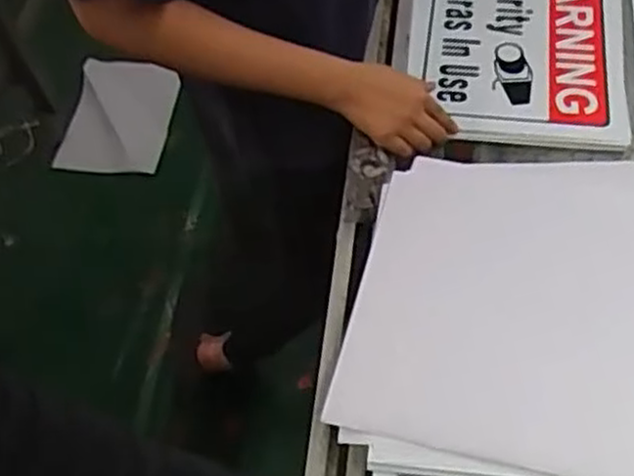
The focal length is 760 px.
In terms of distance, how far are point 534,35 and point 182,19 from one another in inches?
17.14

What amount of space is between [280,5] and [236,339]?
0.84m

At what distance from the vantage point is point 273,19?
0.85 m

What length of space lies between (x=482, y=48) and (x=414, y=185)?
0.28 meters

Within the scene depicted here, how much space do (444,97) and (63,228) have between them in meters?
1.27

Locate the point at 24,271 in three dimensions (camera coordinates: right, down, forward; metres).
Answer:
(-0.654, 0.071, 1.830)

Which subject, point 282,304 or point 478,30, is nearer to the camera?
point 478,30

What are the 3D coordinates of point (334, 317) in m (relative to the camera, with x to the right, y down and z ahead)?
(0.018, 0.073, 0.715)

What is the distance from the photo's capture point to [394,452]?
60.9cm

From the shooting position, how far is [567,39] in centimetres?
89.8

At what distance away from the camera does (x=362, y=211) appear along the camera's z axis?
751 millimetres

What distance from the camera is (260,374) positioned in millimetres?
1569

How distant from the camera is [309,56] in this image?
0.76 metres

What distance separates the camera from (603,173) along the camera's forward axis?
729 mm

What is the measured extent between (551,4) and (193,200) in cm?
109.9

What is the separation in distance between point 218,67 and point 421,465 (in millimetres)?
415

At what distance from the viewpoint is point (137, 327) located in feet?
5.55

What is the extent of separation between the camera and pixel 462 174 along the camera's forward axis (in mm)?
738

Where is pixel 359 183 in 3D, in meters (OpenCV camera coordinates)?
(0.045, -0.057, 0.777)
